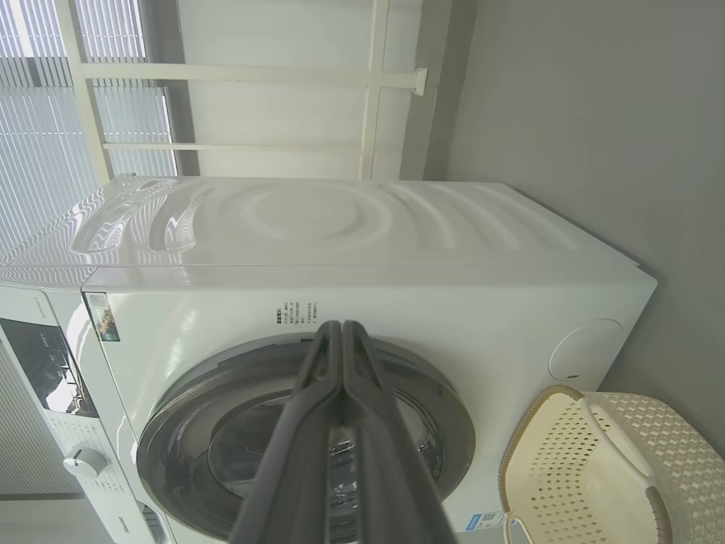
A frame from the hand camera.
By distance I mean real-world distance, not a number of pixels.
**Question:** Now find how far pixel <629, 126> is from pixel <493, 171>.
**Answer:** Around 34 cm.

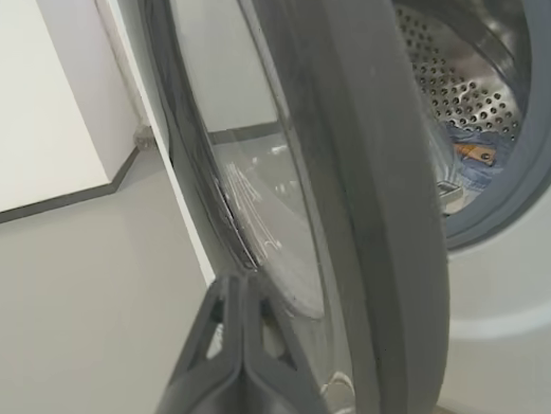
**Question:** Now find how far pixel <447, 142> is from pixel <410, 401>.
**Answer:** Around 31 cm.

